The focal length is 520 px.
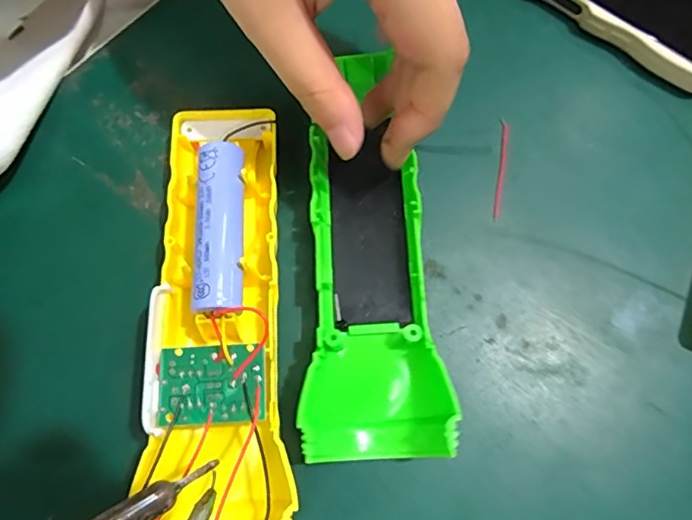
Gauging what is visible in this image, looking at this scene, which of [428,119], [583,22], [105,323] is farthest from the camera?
[583,22]

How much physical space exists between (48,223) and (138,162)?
4.5 cm

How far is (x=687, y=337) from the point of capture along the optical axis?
21.1 cm

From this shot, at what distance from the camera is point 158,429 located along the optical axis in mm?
167

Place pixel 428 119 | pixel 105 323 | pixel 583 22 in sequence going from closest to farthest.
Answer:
pixel 428 119
pixel 105 323
pixel 583 22

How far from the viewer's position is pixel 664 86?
24.3cm

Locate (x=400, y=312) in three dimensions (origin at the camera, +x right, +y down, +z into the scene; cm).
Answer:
(2.1, 2.0, 19.6)

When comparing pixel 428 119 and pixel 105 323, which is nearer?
pixel 428 119

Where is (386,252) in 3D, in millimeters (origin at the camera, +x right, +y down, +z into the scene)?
(16, -3, 207)

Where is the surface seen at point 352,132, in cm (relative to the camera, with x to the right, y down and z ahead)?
(0.2, -4.3, 17.5)

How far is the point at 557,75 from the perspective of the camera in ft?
0.81

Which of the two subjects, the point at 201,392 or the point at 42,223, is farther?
the point at 42,223

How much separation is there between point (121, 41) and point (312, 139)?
109 millimetres

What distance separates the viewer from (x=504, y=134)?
0.769 feet

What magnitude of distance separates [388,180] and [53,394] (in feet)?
0.51

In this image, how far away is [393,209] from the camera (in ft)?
0.69

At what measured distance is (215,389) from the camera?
17.2 cm

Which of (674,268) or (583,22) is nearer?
(674,268)

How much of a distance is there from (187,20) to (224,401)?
0.18m

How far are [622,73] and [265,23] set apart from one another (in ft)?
0.59

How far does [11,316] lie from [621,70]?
11.47 inches

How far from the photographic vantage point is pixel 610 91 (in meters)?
0.24

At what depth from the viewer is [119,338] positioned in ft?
0.67
